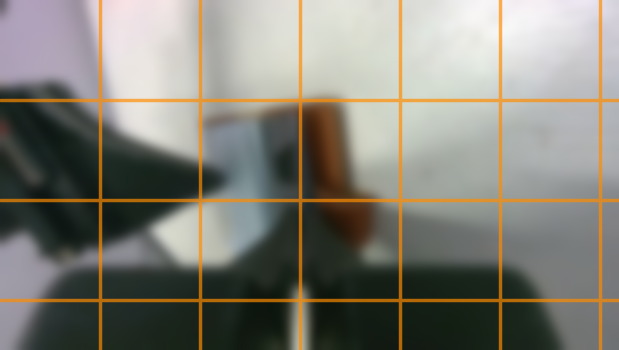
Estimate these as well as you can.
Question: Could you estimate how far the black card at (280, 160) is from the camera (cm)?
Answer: 16.2 cm

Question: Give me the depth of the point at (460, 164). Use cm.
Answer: 10.6 cm

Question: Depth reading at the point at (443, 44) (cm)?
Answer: 10.1 cm

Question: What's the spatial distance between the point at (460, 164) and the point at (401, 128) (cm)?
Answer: 2.6 cm

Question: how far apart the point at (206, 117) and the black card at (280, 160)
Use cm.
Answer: 13.0 cm

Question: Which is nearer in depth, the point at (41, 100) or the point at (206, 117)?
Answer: the point at (41, 100)

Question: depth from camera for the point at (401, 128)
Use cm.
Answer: 12.0 cm

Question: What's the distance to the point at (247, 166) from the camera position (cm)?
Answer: 19.6 cm

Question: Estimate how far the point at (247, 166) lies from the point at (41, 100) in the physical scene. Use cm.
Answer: 11.3 cm

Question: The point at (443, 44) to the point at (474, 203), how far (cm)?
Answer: 5.3 cm

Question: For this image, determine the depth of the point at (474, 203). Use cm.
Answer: 10.5 cm

